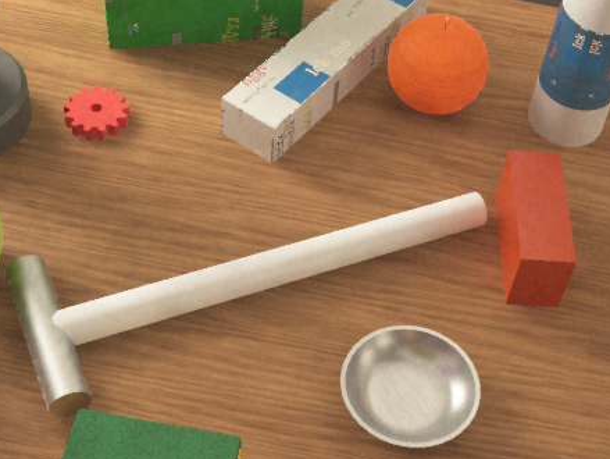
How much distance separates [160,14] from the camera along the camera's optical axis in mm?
894

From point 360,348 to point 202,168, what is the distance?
19.9 cm

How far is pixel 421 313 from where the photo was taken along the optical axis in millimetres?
771

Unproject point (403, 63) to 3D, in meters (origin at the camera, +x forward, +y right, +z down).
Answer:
(0.850, 0.074, -0.124)

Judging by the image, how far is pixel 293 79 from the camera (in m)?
0.851

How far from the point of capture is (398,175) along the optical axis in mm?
849

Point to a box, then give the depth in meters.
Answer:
[321,63], 0.864 meters

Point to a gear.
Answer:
(96,113)

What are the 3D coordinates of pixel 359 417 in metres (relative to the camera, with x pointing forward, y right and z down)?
(0.695, 0.033, 0.116)

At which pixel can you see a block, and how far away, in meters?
[534,230], 0.757 meters

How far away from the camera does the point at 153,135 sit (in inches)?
33.78

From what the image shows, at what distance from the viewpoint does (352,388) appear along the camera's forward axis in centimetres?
71.7

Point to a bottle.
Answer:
(602,11)

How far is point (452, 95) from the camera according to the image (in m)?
0.849

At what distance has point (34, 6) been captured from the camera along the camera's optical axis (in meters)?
0.939
